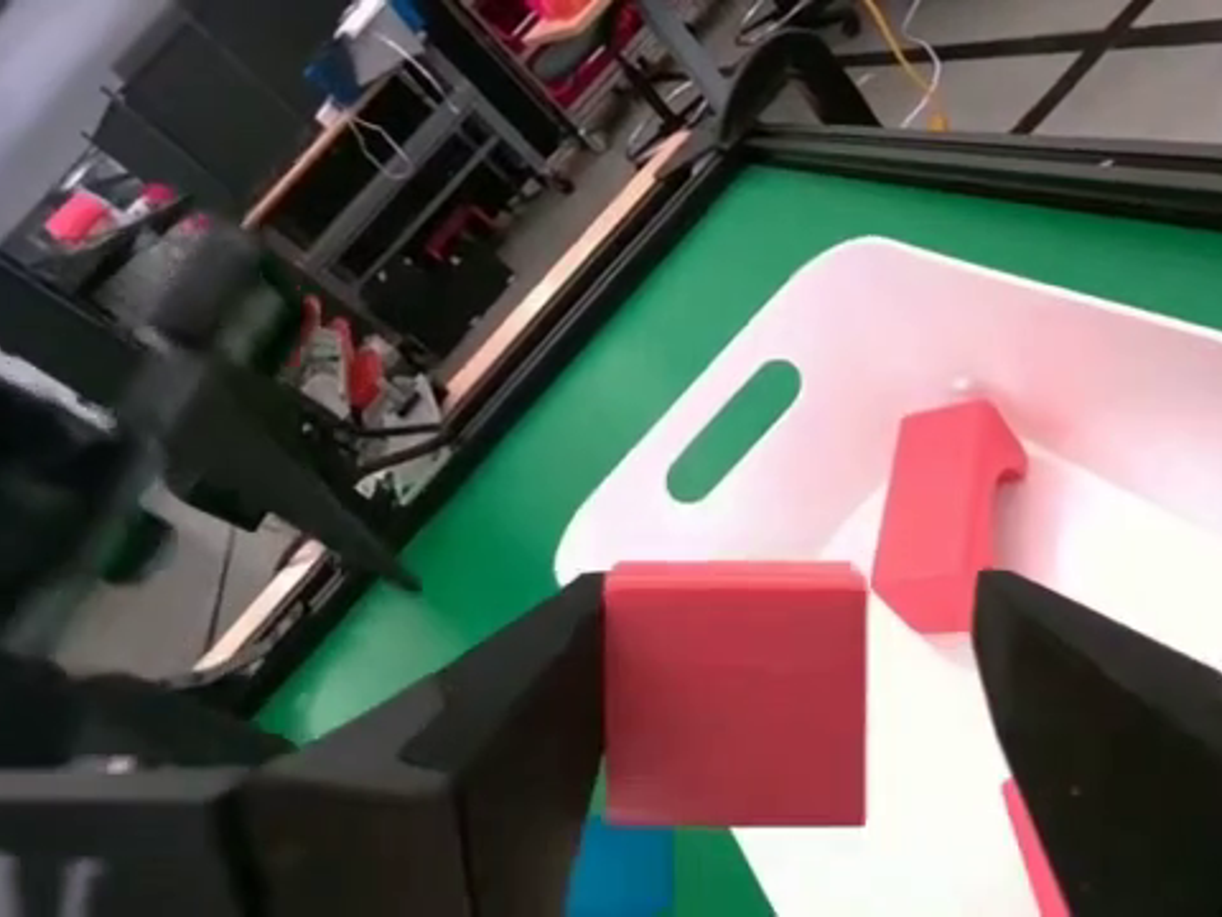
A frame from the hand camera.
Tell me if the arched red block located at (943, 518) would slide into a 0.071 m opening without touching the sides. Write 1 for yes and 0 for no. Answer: 1
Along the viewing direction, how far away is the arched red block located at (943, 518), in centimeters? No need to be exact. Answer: About 22 cm
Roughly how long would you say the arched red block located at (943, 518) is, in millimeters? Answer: About 66 mm
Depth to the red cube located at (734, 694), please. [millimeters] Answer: About 94 mm
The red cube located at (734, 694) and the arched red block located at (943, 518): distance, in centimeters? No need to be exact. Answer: About 14 cm
